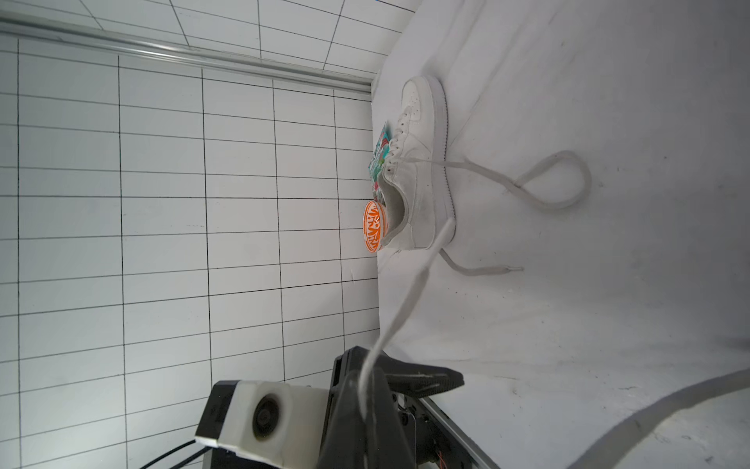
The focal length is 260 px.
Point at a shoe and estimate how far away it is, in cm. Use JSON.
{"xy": [412, 183], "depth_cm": 40.4}
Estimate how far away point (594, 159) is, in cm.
23.8
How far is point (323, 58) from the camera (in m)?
0.686
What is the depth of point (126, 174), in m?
0.597
